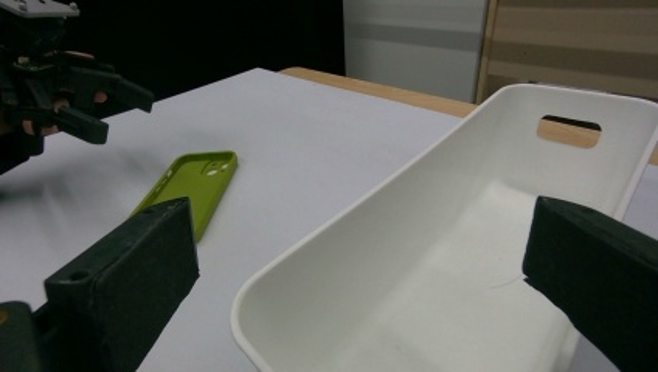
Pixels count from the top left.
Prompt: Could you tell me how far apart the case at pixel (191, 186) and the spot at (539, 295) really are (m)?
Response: Approximately 0.328 m.

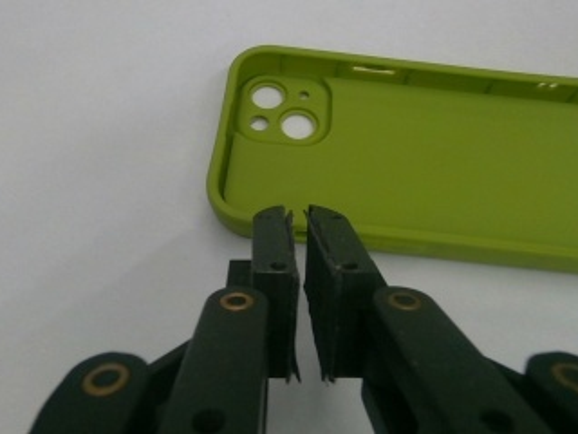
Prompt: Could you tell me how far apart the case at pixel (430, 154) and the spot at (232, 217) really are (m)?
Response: Approximately 0.079 m.

